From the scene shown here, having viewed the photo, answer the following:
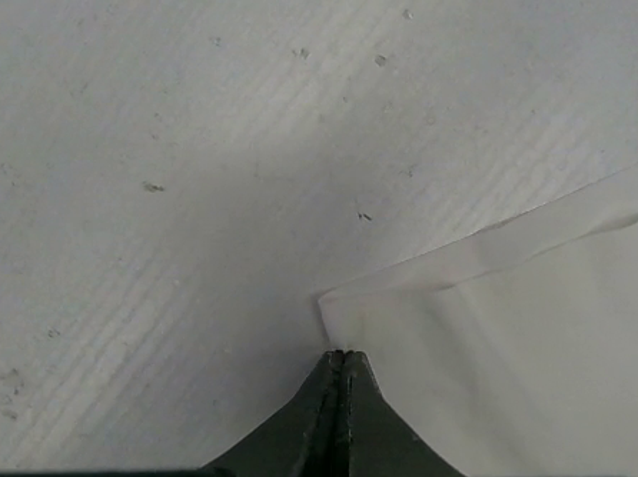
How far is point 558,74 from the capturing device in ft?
0.48

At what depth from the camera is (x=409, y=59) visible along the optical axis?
143 millimetres

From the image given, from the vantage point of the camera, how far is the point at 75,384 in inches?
5.70

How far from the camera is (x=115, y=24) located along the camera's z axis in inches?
5.43

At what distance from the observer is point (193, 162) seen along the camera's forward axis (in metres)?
0.14

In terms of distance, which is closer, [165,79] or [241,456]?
[241,456]

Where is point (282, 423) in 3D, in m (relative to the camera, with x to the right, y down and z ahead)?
(-0.006, 0.032, 0.094)

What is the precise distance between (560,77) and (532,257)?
49 mm

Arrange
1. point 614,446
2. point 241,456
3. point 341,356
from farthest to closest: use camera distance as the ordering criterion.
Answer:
point 614,446 > point 341,356 > point 241,456

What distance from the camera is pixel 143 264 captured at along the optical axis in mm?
143

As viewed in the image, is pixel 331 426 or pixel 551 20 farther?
pixel 551 20

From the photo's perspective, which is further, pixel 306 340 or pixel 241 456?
pixel 306 340

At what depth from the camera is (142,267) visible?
143mm

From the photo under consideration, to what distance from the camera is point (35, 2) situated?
0.446 feet

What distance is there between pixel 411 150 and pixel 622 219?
0.07 metres

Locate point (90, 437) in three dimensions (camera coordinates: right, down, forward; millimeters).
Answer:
(-58, 51, 146)

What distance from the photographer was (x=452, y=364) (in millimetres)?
152

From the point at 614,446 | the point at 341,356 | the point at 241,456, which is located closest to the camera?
the point at 241,456

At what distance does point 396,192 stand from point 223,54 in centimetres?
5.4

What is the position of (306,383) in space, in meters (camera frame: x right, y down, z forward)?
(-0.002, 0.031, 0.118)

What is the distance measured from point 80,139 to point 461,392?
0.12m

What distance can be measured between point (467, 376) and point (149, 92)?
0.11m

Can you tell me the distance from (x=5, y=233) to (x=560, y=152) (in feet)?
0.47
